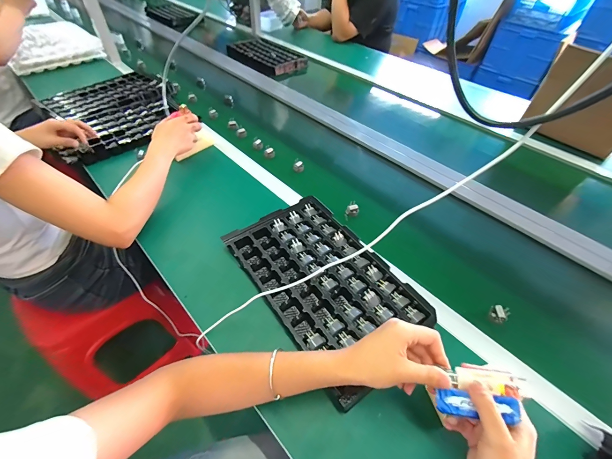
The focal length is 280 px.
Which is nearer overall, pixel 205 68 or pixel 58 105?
pixel 58 105

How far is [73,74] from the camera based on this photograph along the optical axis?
3.677 ft

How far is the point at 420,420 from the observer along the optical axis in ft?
1.212

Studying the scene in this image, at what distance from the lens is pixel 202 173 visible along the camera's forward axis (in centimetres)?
75.6

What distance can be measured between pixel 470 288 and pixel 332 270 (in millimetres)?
749

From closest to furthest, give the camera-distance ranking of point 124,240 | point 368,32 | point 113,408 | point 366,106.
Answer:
point 113,408
point 124,240
point 368,32
point 366,106

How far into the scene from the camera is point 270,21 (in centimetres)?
149.9

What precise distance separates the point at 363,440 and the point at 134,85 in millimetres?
1172

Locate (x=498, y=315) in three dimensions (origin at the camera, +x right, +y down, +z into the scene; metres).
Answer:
(0.331, 0.148, 0.483)

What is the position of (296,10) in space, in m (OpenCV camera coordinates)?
(-0.047, -1.118, 1.433)

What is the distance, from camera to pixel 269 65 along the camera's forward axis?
47.32 inches

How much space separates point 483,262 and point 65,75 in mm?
1726

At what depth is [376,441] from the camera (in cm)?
37.1

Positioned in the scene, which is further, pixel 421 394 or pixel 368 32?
pixel 368 32

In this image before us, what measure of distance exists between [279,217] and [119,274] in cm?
44.5

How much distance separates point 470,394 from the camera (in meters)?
0.302

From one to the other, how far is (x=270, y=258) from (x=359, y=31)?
1468mm

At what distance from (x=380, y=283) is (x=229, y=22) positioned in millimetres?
2177

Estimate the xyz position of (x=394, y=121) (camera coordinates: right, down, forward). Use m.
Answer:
(0.602, -0.736, 1.919)

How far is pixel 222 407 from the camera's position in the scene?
372 mm

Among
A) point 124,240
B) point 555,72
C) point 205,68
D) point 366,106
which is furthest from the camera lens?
point 366,106

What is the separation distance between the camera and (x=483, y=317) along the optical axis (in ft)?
3.127

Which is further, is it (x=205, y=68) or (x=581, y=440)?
(x=205, y=68)
